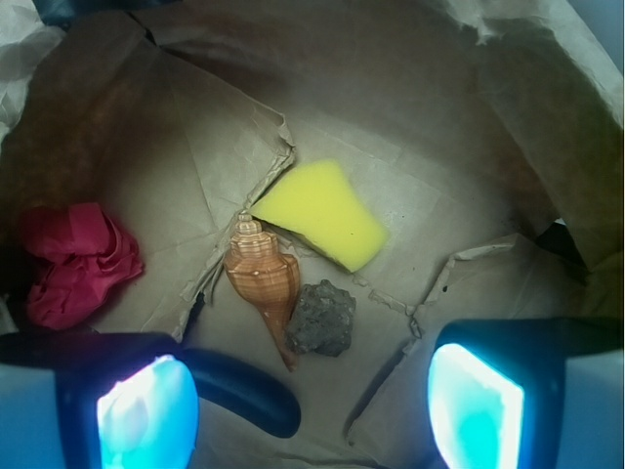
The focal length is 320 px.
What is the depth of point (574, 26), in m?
0.081
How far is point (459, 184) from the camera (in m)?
0.173
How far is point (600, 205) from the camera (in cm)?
10.0
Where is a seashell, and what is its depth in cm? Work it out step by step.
Pixel: (264, 274)
Edges: (251, 302), (298, 271)
Apparent size = √((298 - 251)² + (302 - 271)²) = 56 px
Real size ≈ 2.7 cm
Depth = focal length · real size / apparent size = 320 · 2.7 / 56 = 15.4 cm
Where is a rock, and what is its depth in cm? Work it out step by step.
Pixel: (319, 326)
Edges: (316, 351), (326, 280)
Apparent size = √((326 - 316)² + (351 - 280)²) = 72 px
Real size ≈ 3.4 cm
Depth = focal length · real size / apparent size = 320 · 3.4 / 72 = 15.1 cm
